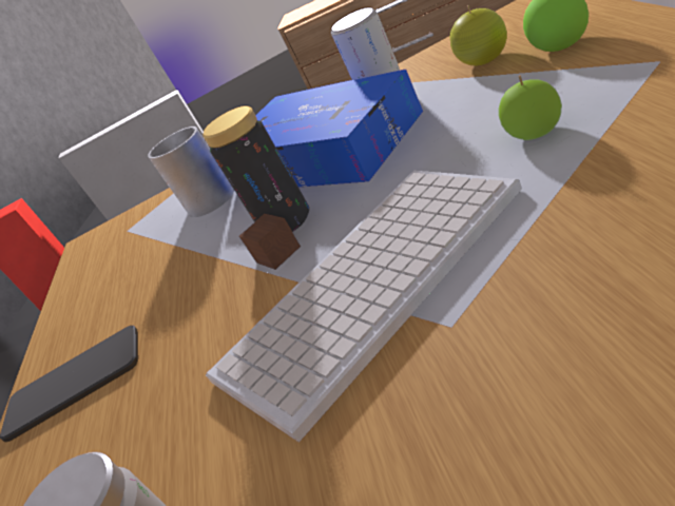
the surface at (x=465, y=20) camera range - 78.4 cm
the cube at (x=270, y=240) depth value - 62.6 cm
the surface at (x=418, y=193) depth from viewpoint - 59.8 cm
distance camera to the mug at (x=191, y=172) - 80.0 cm
